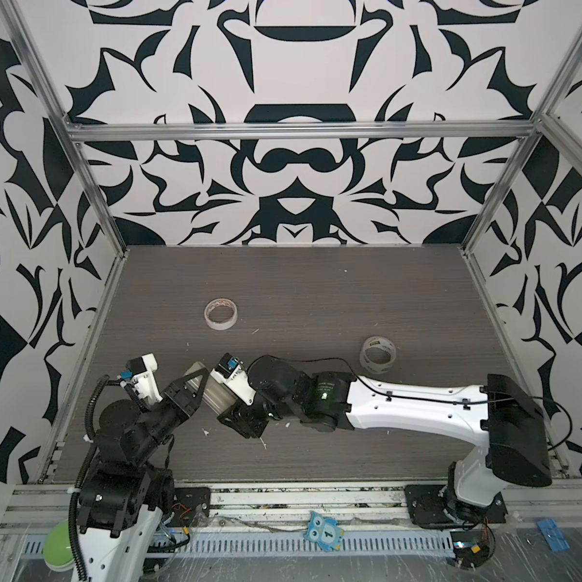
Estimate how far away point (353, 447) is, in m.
0.842
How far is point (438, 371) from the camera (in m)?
0.951
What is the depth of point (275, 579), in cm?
68.5
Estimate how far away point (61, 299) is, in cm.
95.8
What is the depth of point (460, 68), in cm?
85.0
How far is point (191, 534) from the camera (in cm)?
71.5
